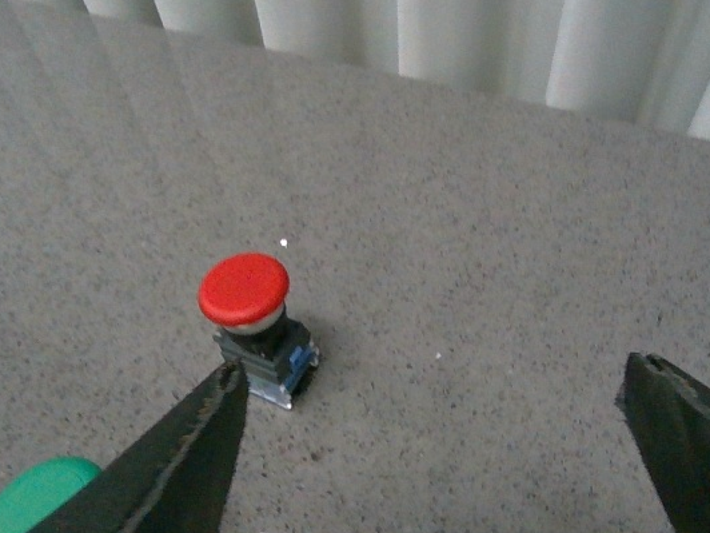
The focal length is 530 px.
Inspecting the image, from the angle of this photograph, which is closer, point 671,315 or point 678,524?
point 678,524

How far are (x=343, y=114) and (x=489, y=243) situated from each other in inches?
7.41

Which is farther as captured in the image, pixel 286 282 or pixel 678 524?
pixel 286 282

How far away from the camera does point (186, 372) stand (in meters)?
0.290

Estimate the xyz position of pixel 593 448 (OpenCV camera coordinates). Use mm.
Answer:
(109, 83, 239)

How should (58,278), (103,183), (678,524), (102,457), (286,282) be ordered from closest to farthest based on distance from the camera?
(678,524), (286,282), (102,457), (58,278), (103,183)

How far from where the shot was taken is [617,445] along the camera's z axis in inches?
9.42

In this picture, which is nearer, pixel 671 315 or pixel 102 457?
pixel 102 457

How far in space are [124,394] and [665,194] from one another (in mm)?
357

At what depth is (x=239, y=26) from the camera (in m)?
0.568

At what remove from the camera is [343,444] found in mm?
252

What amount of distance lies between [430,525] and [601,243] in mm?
200

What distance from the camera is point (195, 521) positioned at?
0.259 feet

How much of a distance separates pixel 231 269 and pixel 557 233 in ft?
0.689

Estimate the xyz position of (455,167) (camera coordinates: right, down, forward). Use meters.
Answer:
(0.074, -0.073, 0.388)

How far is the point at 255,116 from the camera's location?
1.503ft

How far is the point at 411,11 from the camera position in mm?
449

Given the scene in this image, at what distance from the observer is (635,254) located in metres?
0.316

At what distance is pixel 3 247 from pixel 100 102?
7.31 inches

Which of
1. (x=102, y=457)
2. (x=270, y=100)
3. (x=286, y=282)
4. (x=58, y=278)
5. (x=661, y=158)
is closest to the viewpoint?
(x=286, y=282)

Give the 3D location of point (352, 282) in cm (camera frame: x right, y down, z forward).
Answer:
(-0.1, 1.0, 32.2)

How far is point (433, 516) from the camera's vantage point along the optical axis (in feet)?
0.744

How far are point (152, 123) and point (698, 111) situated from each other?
449 mm
